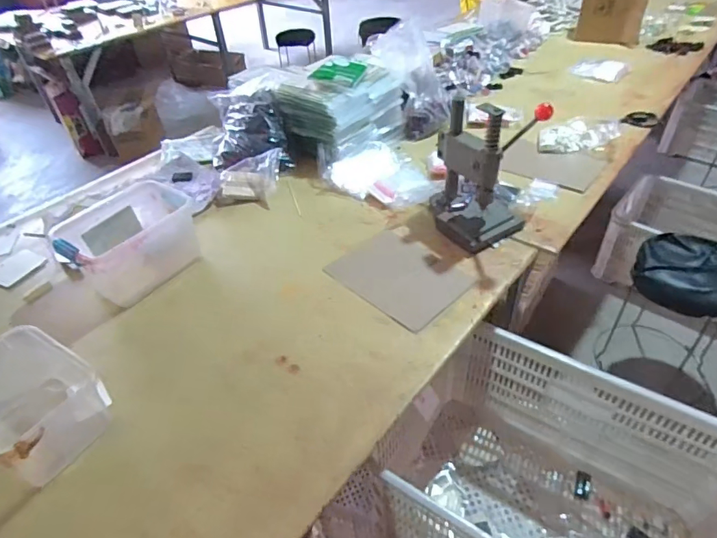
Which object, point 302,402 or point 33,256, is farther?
point 33,256

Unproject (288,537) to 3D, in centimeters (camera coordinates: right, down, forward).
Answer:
(-9.7, 37.5, 65.6)

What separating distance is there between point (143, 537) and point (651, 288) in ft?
4.853

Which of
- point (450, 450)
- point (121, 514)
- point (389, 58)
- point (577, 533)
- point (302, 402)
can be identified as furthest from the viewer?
point (389, 58)

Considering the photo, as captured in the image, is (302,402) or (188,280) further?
(188,280)

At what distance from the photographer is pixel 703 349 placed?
1701 mm

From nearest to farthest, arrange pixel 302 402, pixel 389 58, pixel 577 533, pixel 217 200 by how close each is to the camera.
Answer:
pixel 302 402
pixel 577 533
pixel 217 200
pixel 389 58

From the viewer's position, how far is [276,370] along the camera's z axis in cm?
93.1

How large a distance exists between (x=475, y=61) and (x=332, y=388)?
161.9 cm

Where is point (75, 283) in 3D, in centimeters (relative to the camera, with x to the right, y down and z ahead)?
(-70.0, 3.6, 116.2)

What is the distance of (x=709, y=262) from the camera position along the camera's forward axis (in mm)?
1409

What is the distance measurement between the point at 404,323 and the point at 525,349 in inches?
12.02

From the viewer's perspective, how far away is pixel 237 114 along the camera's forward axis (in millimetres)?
1537

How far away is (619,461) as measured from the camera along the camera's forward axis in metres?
1.096

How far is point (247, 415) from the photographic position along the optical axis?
0.864m

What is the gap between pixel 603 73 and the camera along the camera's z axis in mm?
1878

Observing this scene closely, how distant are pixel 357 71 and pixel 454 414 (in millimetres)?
1058

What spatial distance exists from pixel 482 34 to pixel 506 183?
1.206m

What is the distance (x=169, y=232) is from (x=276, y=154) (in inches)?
17.10

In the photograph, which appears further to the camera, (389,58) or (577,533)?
(389,58)

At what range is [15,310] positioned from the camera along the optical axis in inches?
42.63

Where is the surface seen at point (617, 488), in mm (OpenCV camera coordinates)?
(598, 506, 1087)

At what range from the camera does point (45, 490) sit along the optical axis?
0.736m
